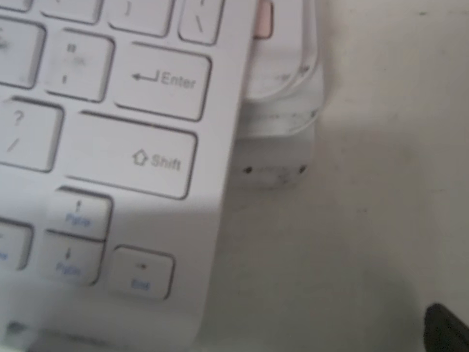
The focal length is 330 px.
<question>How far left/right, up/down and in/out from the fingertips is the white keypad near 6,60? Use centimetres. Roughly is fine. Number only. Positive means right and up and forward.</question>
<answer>[-7, 7, 2]</answer>
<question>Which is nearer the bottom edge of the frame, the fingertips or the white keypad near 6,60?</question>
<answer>the fingertips</answer>
